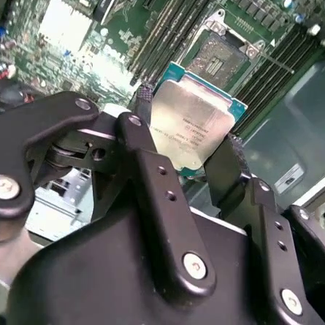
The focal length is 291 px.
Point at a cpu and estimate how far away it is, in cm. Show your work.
Location: (198, 115)
Edges: (151, 101), (219, 143)
Size in the image = sqrt((219 - 151)^2 + (143 - 101)^2) = 80 px
True size ≈ 4.2 cm
Depth = focal length * true size / size in the image = 291 * 4.2 / 80 = 15.3 cm
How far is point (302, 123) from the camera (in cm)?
29.5
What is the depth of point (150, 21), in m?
0.305
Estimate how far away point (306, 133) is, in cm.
28.2
